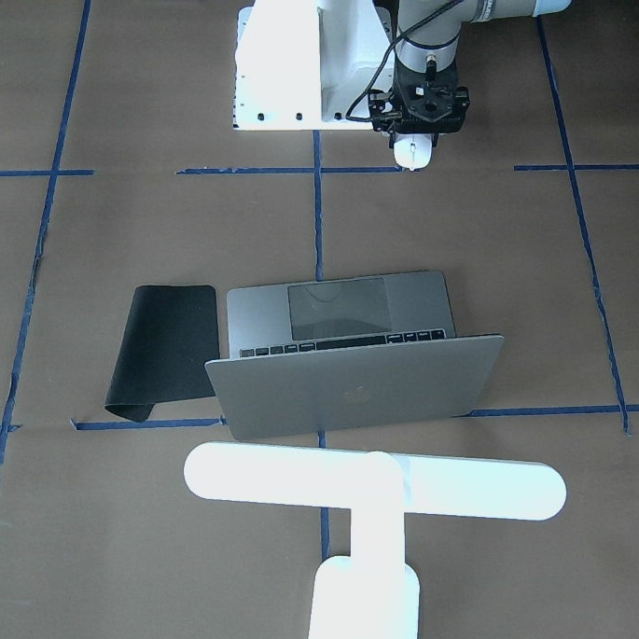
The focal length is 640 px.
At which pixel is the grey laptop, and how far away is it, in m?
(344, 356), 0.652 m
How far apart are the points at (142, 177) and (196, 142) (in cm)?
10.4
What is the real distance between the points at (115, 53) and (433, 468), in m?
0.954
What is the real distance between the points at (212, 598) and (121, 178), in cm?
61.8
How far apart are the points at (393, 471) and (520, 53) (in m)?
0.927
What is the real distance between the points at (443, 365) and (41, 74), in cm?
85.4
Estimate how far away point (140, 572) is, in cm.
75.1
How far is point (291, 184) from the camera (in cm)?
98.2
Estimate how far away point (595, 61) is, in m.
1.123
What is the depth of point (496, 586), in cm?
75.8
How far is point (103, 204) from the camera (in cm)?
95.7
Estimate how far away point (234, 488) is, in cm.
46.1
